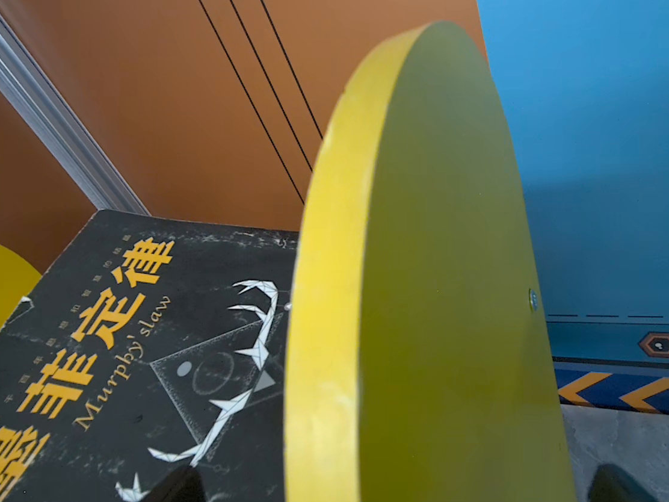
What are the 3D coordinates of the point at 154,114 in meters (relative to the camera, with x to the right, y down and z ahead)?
(-0.233, -0.171, 0.584)

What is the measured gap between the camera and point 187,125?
1.866 ft

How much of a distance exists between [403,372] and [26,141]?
746 millimetres

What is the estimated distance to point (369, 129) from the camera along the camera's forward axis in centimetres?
6.8

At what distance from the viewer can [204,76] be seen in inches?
19.88

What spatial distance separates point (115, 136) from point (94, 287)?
51.1 centimetres

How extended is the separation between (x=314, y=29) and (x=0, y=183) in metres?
0.490

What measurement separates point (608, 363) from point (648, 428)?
0.089 metres

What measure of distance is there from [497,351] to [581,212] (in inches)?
13.39

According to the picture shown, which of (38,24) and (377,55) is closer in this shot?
(377,55)

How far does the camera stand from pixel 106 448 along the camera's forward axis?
0.158 meters

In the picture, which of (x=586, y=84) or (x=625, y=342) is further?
(x=625, y=342)

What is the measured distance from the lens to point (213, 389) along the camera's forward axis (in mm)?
159

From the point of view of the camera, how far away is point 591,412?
0.512 m

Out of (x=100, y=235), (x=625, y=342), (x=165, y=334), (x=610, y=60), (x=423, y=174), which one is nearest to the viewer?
(x=423, y=174)

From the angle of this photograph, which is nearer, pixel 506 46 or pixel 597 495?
pixel 597 495

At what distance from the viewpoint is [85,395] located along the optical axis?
6.92 inches

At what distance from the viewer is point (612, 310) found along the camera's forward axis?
17.10 inches

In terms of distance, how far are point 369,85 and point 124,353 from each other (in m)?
0.156

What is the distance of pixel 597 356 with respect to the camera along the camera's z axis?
1.590 feet

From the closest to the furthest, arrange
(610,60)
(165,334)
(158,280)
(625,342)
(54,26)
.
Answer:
(165,334) → (158,280) → (610,60) → (625,342) → (54,26)

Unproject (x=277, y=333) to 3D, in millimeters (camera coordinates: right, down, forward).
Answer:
(-21, 31, 166)

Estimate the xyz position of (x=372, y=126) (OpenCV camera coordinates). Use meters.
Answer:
(0.007, -0.020, 0.068)
